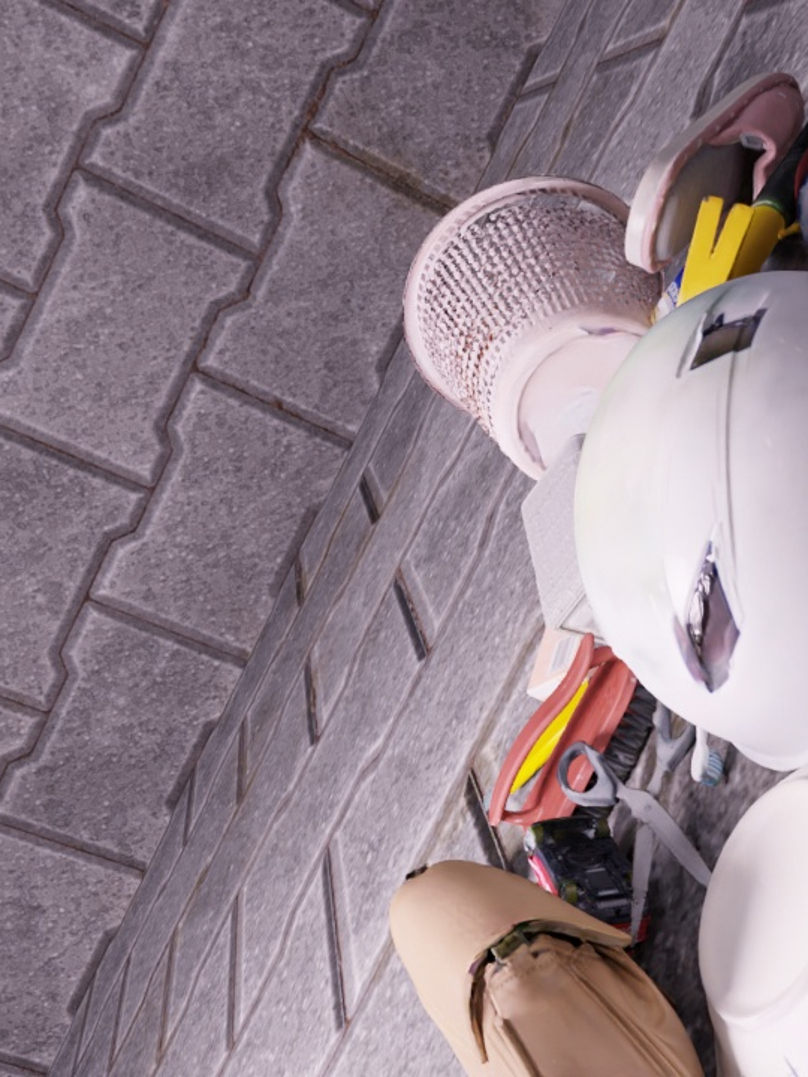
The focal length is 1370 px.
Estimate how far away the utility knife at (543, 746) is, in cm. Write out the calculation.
Edge pixels: (583, 680), (514, 797)
Real size across the line of sight ≈ 10.0 cm
Size in the image = √((583 - 514)² + (797 - 680)²) = 136 px
Depth = focal length · real size / size in the image = 1370 · 10.0 / 136 = 100.7 cm
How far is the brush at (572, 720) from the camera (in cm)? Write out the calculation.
Edge pixels: (610, 648), (515, 826)
Real size across the line of sight ≈ 12.9 cm
Size in the image = √((610 - 515)² + (826 - 648)²) = 202 px
Depth = focal length · real size / size in the image = 1370 · 12.9 / 202 = 87.5 cm
